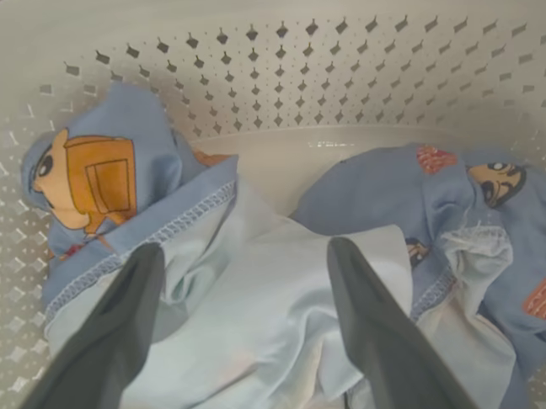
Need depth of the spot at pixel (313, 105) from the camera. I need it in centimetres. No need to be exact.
22

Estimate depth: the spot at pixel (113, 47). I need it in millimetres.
151

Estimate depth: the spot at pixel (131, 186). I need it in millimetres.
163

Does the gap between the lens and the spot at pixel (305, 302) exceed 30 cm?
no

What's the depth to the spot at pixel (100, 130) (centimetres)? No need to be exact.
16

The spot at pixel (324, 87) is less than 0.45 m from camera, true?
yes

